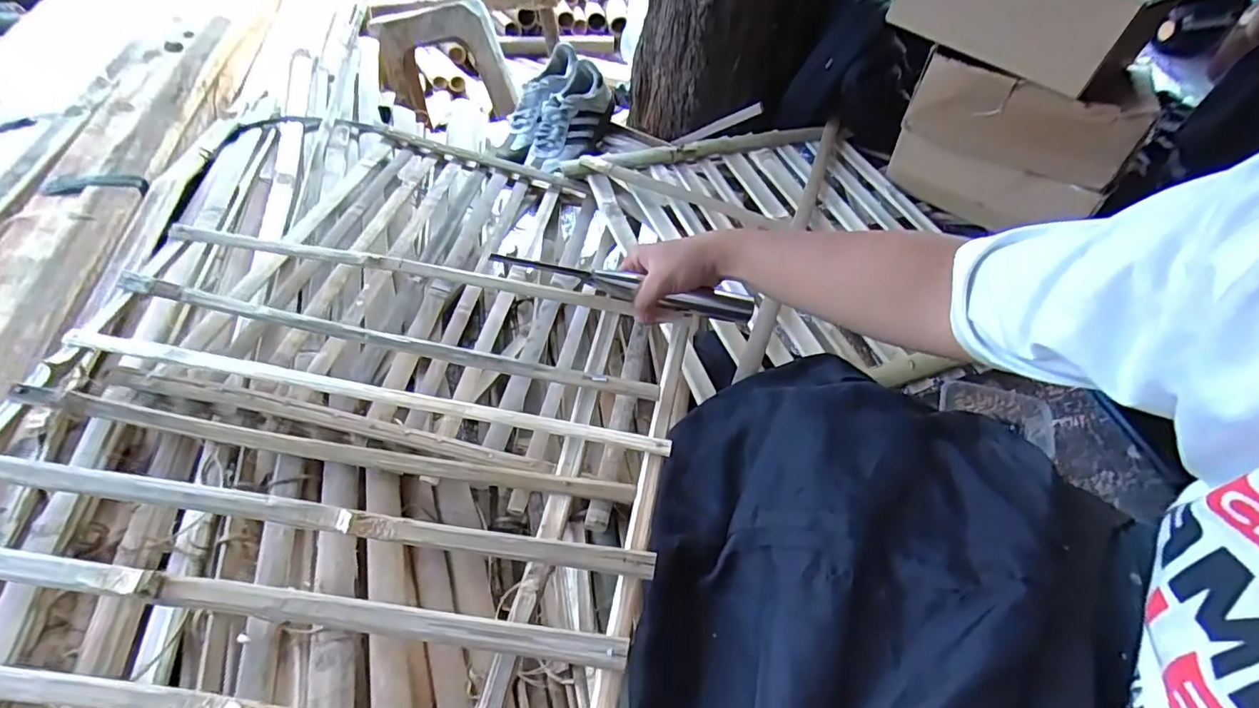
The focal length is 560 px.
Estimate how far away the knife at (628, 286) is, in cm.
55.7
